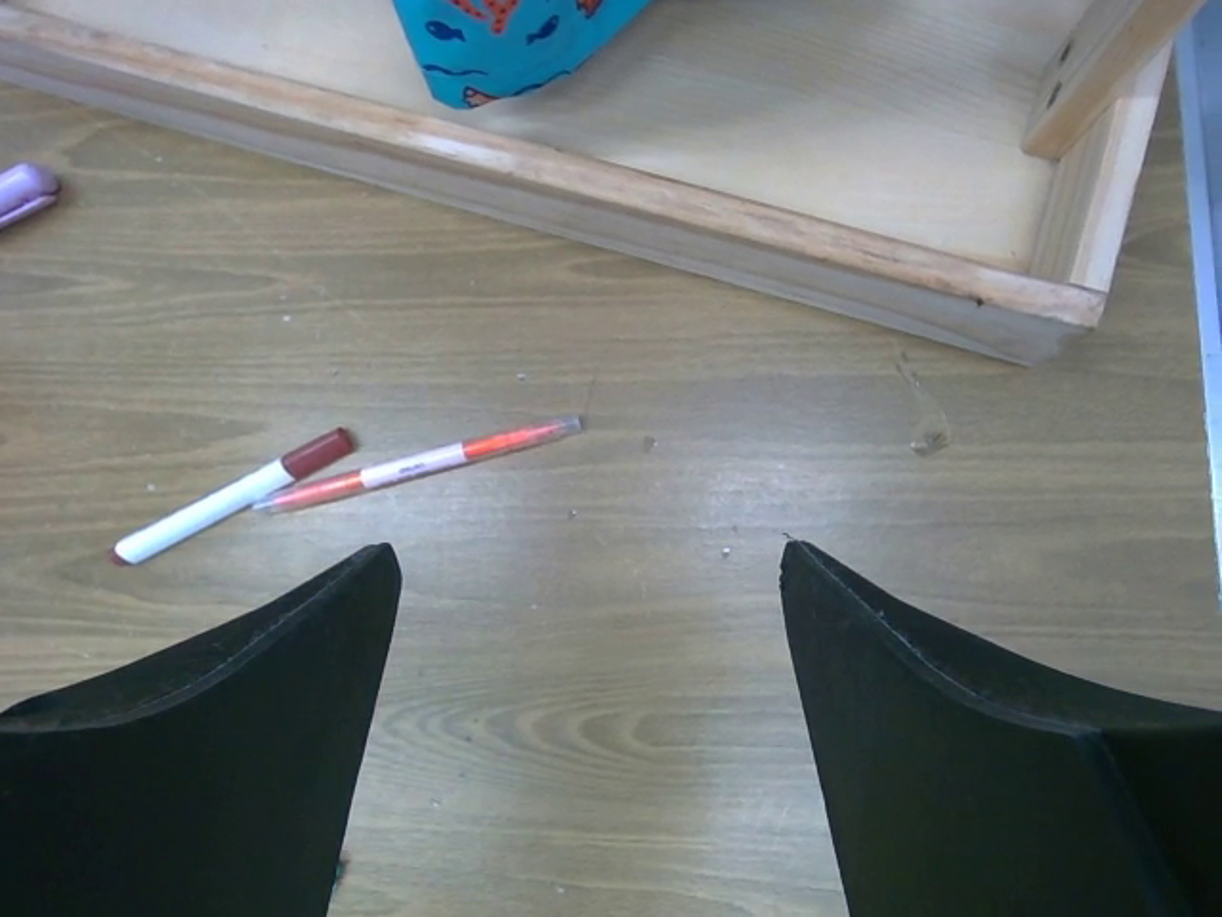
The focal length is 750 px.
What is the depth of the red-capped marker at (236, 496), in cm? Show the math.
True span ≈ 12.4 cm
Edges: (113, 561), (349, 437)
Span in the image = √((349 - 113)² + (561 - 437)²) = 267 px
Distance = focal length × true span / span in the image = 750 × 12.4 / 267 = 34.8 cm
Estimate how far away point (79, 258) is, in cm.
37.6
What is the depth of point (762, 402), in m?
0.341
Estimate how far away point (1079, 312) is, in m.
0.283
